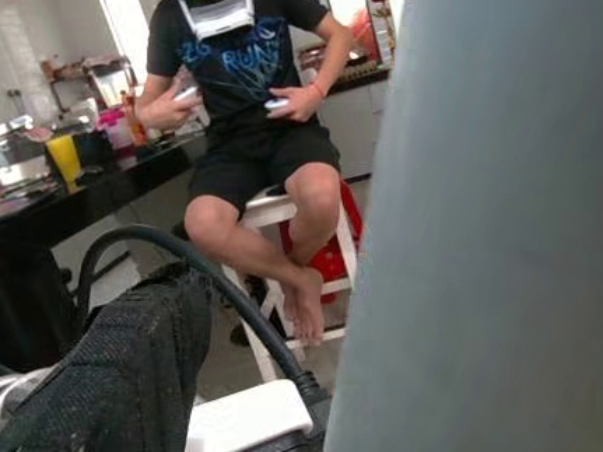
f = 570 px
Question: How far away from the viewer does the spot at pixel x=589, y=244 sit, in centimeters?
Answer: 4.2

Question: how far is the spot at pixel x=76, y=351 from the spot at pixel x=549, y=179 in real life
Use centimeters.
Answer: 6.2

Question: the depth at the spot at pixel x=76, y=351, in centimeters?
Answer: 7.6

